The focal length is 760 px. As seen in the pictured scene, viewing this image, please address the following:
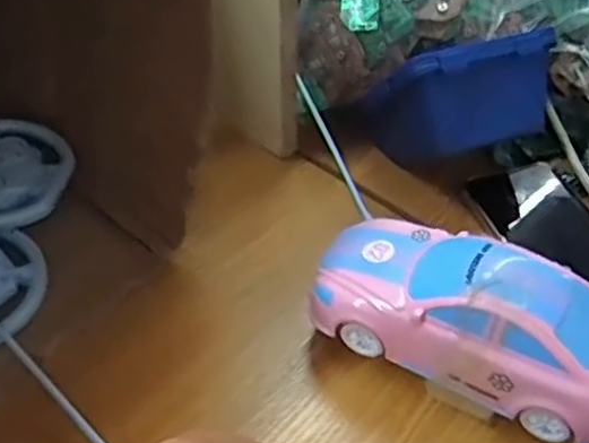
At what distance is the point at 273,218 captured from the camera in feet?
1.876

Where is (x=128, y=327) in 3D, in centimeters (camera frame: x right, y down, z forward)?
(-10.8, 6.9, 50.7)

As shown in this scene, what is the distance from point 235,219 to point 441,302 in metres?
0.211

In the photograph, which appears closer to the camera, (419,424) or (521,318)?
(521,318)

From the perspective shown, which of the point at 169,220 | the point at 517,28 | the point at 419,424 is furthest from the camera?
the point at 517,28

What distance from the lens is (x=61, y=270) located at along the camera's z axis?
1.741ft

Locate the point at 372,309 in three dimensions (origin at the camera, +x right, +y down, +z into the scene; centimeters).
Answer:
(4.5, 5.0, 43.3)

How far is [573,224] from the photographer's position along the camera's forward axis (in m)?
0.558

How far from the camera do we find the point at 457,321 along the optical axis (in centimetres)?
40.9

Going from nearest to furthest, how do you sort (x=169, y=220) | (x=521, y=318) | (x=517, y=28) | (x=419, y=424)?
(x=521, y=318), (x=419, y=424), (x=169, y=220), (x=517, y=28)

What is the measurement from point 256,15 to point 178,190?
13.6cm

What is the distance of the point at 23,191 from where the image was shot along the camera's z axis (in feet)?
1.796

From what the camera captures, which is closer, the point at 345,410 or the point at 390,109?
the point at 345,410

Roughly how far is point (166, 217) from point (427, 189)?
0.648ft

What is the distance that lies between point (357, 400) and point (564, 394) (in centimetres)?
13.0

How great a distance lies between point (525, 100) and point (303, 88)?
17.0cm

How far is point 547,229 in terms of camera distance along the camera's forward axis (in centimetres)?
57.4

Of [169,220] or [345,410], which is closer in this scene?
[345,410]

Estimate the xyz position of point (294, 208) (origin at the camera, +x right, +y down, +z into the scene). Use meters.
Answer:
(0.000, -0.010, 0.577)

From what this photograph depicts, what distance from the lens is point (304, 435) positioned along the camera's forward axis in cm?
45.1

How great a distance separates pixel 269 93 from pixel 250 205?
0.283 ft

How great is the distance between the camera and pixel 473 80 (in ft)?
1.705

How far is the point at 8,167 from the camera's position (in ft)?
1.806
